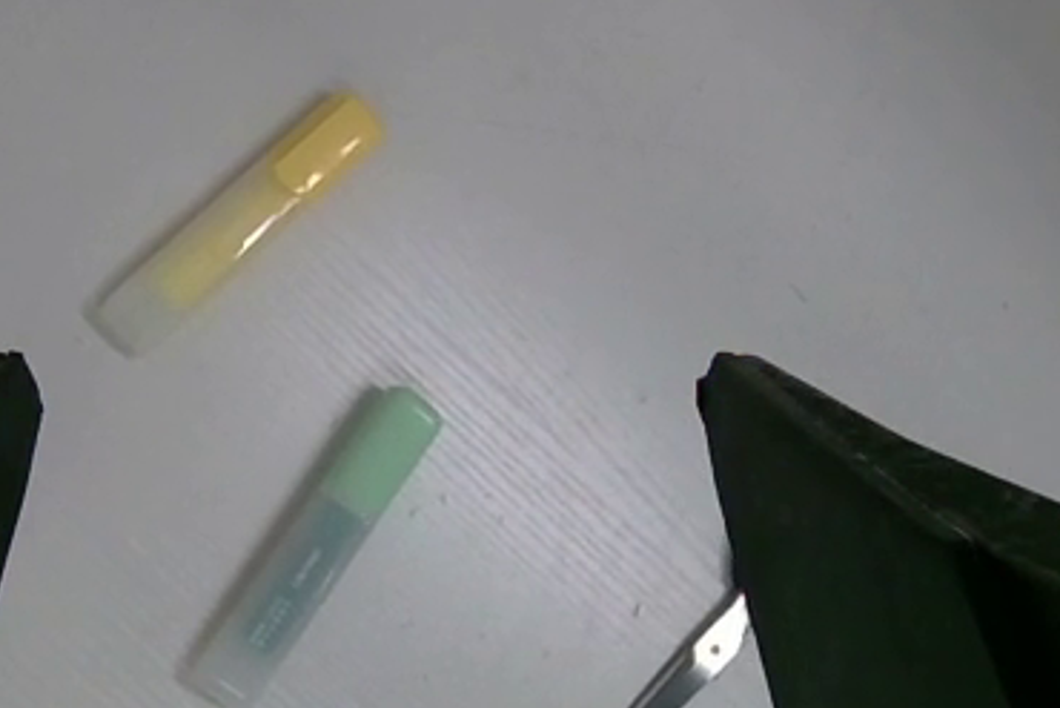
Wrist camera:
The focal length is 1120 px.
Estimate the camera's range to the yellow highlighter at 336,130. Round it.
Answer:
39 cm
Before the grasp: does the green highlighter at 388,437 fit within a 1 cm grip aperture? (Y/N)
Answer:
N
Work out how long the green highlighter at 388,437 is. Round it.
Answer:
12 cm
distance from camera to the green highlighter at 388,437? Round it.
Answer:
38 cm
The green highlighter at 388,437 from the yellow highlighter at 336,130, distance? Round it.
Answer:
11 cm
